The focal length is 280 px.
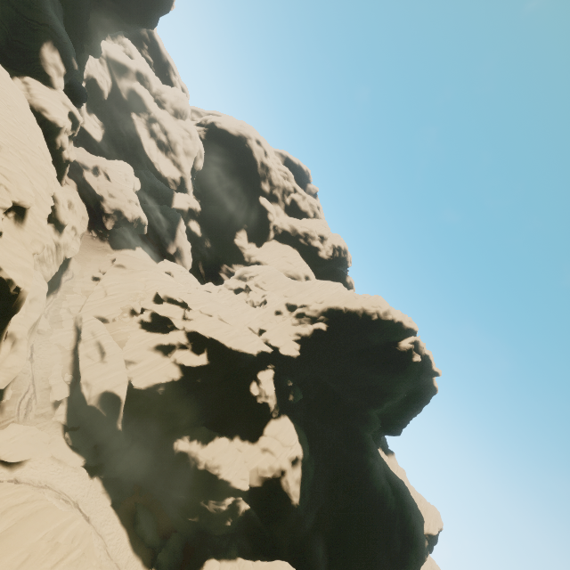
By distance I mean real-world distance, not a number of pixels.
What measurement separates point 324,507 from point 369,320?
28.3m

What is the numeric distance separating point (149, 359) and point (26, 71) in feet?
120

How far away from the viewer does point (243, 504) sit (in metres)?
31.5

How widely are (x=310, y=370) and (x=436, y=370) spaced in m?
22.9

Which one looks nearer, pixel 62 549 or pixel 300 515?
pixel 62 549

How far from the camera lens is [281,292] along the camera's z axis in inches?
2398

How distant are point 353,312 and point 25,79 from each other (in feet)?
165

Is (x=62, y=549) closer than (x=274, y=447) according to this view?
Yes

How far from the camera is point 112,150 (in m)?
71.1

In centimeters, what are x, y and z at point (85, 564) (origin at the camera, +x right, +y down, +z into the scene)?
(-1045, 1466, 1496)

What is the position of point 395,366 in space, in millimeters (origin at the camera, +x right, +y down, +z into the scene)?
(16718, 12286, 42969)

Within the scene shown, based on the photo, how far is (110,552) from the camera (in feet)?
84.6

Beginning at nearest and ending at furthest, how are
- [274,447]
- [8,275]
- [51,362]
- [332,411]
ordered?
[8,275], [51,362], [274,447], [332,411]

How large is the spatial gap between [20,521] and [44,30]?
49688 millimetres

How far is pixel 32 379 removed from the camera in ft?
91.1

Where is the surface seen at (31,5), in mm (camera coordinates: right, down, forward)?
(-29450, -32452, 33125)

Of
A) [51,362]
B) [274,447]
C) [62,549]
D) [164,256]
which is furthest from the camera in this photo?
[164,256]

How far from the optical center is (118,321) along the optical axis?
3812 cm

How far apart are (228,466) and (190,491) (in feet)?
15.4

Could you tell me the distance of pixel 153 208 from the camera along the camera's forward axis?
79.4 meters

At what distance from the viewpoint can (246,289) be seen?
203ft

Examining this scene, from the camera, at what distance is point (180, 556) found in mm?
30734

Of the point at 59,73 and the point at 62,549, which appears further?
the point at 59,73
